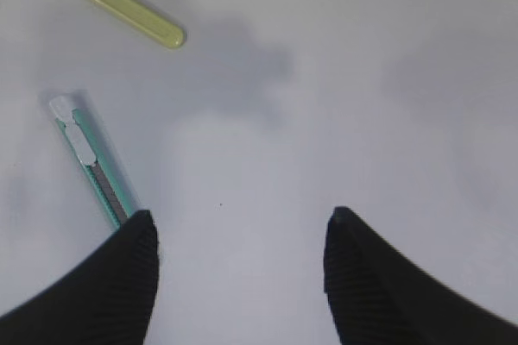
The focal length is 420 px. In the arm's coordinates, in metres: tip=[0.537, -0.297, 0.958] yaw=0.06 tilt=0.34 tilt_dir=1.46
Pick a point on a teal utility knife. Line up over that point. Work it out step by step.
Teal utility knife: pixel (93, 171)
Spot straight below the gripper: (220, 146)
Gap right in the picture ≈ -0.081 m
Gap up in the picture ≈ -0.014 m
Picture right, in the arm's axes = (cos(yaw), sin(yaw)) = (cos(0.06), sin(0.06)) = (0.998, 0.060)
Picture up, in the arm's axes = (-sin(yaw), cos(yaw)) = (-0.060, 0.998)
Move = gap right * picture right + gap up * picture up = -0.081 * (0.998, 0.060) + (-0.014) * (-0.060, 0.998) = (-0.080, -0.019) m
New position = tip + move = (0.537, -0.297) + (-0.080, -0.019) = (0.457, -0.316) m
Distance to move = sqrt((-0.080)^2 + (-0.019)^2) = 0.082 m
Lined up before moving (within 0.02 m)? 0.082 >= 0.02, so no
